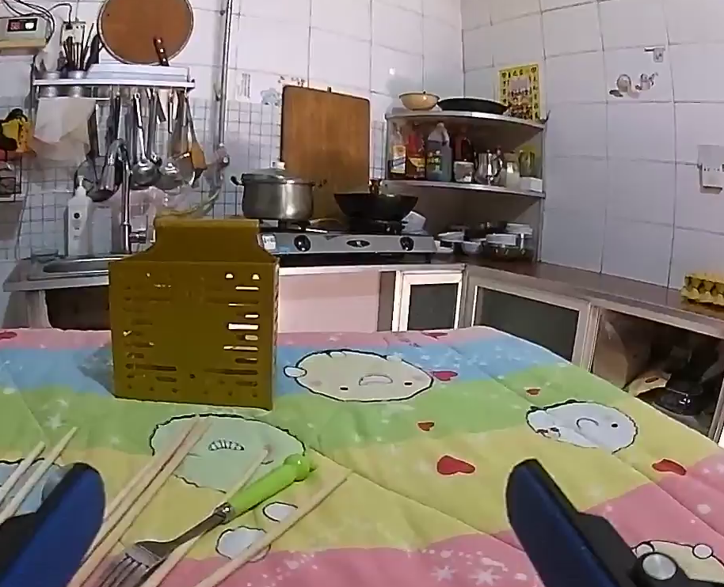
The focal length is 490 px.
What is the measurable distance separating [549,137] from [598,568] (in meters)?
2.316

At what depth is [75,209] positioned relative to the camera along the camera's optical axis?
57.37 inches

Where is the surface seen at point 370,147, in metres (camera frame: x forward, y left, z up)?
(2.193, -0.048, 0.675)

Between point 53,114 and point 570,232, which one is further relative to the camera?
point 570,232

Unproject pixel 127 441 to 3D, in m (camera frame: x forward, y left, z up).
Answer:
(0.321, 0.173, -0.110)

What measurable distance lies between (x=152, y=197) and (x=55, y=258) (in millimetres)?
422

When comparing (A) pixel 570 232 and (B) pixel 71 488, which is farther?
(A) pixel 570 232

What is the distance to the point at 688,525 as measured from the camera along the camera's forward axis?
0.231 m

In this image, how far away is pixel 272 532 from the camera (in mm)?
243

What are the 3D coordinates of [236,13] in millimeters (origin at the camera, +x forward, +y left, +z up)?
(1715, 476, 1159)

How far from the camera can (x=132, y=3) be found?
1.457m

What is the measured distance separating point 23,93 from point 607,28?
235.7 cm

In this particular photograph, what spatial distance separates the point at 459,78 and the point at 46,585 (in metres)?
2.757

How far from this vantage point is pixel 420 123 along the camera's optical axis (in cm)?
219.3

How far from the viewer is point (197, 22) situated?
163.7cm

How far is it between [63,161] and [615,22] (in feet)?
7.485

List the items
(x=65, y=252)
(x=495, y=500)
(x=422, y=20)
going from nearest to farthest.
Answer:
(x=495, y=500)
(x=65, y=252)
(x=422, y=20)

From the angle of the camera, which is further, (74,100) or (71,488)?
(74,100)

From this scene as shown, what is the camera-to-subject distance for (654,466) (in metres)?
0.302

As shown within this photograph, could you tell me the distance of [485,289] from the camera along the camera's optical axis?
5.737 ft

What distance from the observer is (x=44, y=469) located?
0.863ft

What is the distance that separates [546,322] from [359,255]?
665 mm

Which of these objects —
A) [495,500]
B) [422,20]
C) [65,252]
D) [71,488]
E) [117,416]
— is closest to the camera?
[71,488]
